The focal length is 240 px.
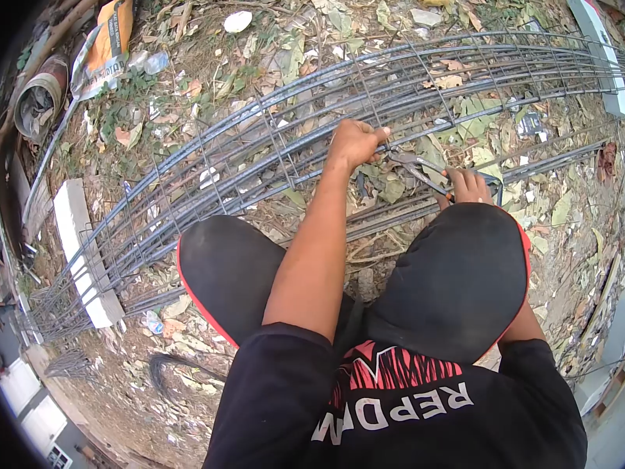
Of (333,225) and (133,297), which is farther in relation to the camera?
(133,297)

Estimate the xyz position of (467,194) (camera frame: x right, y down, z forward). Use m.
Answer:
(0.243, -0.064, 0.320)

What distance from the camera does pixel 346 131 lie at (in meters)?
0.356

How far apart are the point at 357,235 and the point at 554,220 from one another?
0.647 metres

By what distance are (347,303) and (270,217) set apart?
293 millimetres

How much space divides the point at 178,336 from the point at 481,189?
985mm

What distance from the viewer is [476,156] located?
464 mm

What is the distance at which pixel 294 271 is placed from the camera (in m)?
0.256

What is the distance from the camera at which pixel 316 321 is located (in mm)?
242

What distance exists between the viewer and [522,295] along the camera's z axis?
13.1cm

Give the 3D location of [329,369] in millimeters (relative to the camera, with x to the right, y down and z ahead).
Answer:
(15, 138, 218)

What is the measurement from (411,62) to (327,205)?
46.7 centimetres

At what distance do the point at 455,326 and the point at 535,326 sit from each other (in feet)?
0.852

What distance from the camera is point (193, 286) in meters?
0.248

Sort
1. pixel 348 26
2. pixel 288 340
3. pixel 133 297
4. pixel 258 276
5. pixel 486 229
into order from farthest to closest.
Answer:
pixel 133 297 > pixel 348 26 > pixel 258 276 > pixel 288 340 > pixel 486 229

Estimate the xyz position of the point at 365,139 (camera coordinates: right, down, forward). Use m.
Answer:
(0.080, -0.148, 0.347)

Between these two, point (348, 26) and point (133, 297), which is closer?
point (348, 26)

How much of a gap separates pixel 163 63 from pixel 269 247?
0.699 metres

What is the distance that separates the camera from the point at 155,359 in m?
0.805

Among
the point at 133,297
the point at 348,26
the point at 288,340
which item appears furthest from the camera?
the point at 133,297

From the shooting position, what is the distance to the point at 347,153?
336 mm

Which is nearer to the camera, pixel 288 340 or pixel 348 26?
pixel 288 340

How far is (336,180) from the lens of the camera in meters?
0.321
